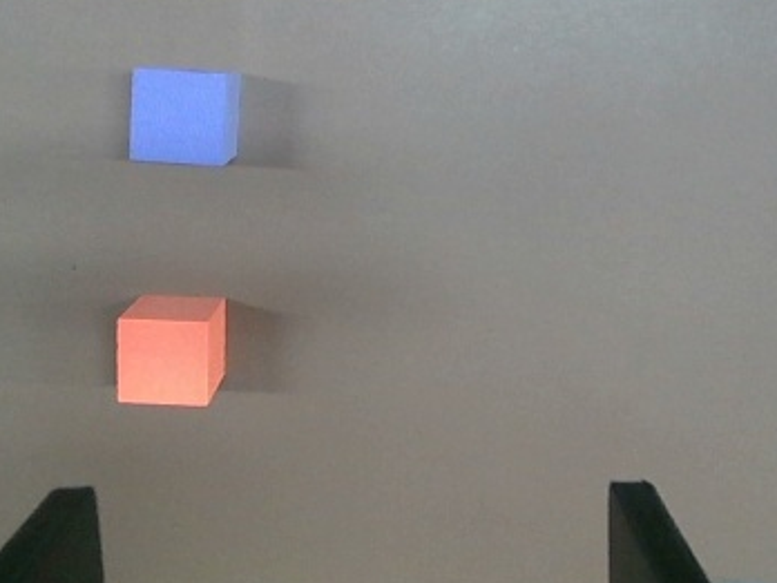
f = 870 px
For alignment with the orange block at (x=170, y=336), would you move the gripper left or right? Left, no doubt.
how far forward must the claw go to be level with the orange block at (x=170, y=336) Roughly 41.3 cm.
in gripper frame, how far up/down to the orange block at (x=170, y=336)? It's 9.1 cm down.
